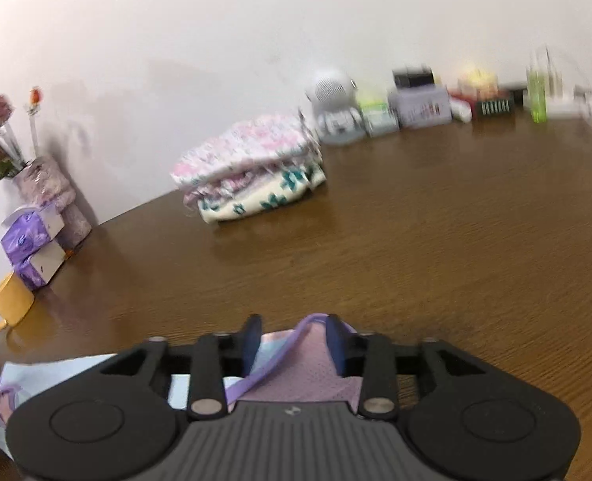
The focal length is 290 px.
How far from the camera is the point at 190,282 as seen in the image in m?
0.292

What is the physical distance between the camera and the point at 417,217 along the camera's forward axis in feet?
0.853

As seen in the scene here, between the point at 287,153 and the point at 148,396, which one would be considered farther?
the point at 287,153

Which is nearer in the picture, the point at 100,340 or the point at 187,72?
the point at 100,340

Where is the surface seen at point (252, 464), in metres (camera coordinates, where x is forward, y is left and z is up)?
(0.039, 0.007, -0.038)

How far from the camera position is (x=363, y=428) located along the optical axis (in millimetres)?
49

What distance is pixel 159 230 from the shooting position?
0.440m

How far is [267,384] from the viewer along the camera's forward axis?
16.8 cm

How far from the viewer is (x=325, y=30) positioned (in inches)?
17.34

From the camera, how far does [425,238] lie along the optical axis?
234mm

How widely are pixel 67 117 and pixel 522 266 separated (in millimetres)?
841

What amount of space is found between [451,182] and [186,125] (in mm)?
494

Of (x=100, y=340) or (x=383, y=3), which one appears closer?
(x=100, y=340)

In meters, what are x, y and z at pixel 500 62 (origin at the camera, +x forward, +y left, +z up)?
(0.432, -0.439, 0.387)

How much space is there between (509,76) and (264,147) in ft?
1.903

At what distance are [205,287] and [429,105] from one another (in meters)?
0.459

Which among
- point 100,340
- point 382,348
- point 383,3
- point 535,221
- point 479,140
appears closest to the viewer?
point 382,348

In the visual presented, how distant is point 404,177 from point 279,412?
0.324 metres

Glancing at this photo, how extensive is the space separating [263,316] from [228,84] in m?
0.463

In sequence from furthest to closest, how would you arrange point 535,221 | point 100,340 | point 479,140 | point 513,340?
point 479,140 > point 100,340 > point 535,221 > point 513,340

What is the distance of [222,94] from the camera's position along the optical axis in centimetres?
50.8

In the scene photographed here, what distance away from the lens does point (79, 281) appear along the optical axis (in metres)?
0.404

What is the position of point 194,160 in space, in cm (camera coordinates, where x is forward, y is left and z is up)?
(35.4, 12.9, 10.3)
